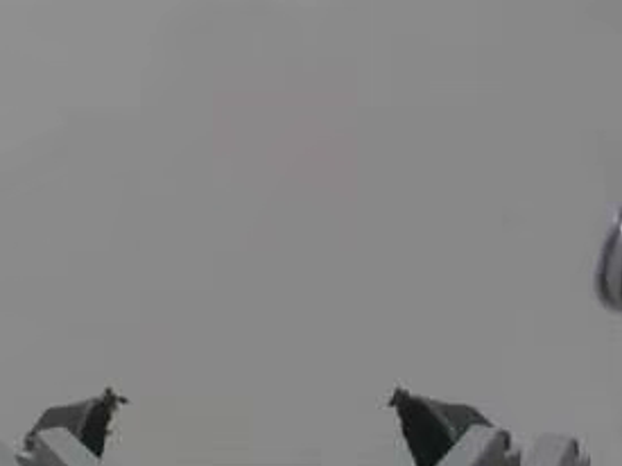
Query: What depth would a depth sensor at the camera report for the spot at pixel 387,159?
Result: 640 millimeters
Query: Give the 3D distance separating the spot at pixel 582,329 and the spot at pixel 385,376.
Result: 162 millimeters
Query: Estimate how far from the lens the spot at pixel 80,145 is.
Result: 634 millimeters
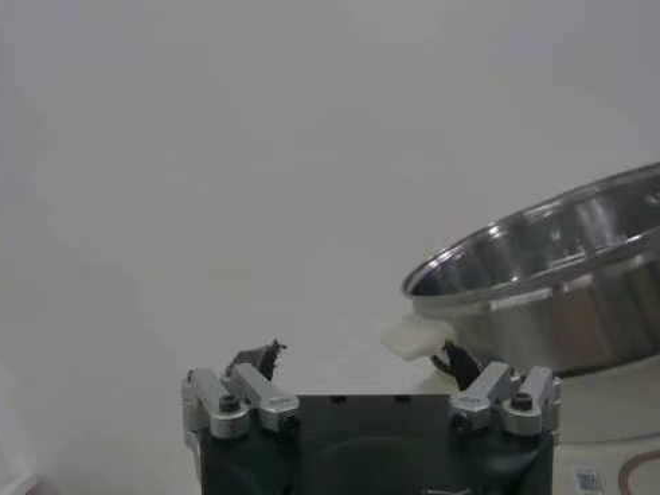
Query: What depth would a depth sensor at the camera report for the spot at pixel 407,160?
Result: 682 millimeters
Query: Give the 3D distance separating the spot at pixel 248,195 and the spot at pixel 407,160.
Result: 250 millimeters
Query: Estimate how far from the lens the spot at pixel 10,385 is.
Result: 629 millimeters
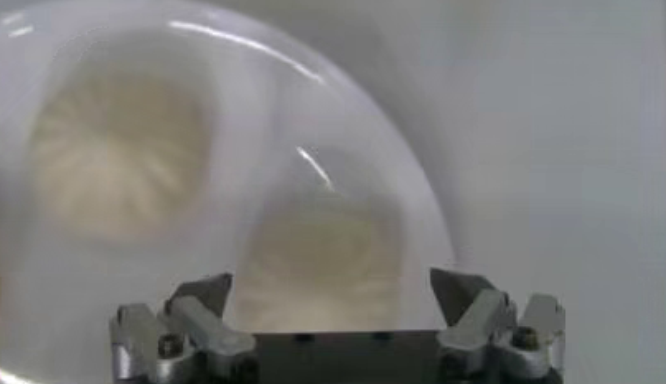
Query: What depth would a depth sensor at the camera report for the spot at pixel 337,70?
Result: 280 millimeters
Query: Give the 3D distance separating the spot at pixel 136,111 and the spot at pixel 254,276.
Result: 105 millimeters
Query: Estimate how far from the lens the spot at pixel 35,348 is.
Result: 260 millimeters
